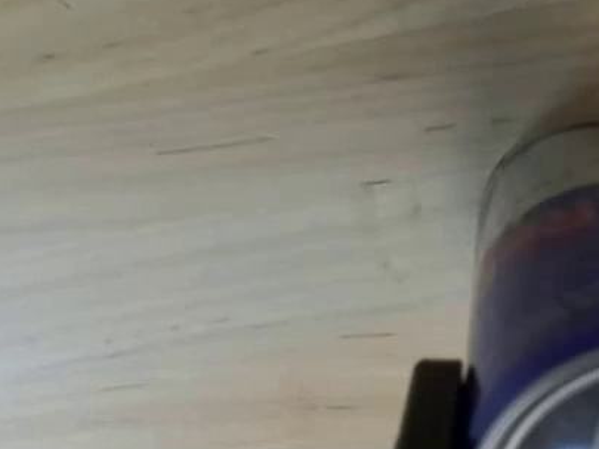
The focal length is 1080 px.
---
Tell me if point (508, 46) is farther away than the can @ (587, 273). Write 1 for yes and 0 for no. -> 1
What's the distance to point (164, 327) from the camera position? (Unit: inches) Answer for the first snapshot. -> 11.1
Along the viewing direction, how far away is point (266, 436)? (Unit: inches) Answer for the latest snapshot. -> 11.2
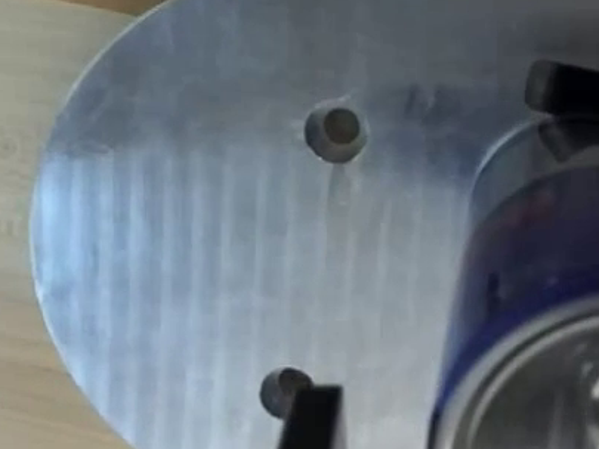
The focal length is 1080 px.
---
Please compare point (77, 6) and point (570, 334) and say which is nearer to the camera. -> point (570, 334)
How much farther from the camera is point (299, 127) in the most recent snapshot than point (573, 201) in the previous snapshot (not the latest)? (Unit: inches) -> 2.9
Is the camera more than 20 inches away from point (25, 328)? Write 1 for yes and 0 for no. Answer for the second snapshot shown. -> 0
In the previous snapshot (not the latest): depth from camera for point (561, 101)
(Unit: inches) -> 9.6
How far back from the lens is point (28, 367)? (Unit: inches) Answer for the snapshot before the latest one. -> 11.6
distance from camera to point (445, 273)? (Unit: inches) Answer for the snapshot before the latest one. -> 10.3
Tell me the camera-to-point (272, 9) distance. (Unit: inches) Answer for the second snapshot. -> 10.0
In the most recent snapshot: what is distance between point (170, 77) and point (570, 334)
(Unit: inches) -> 6.0
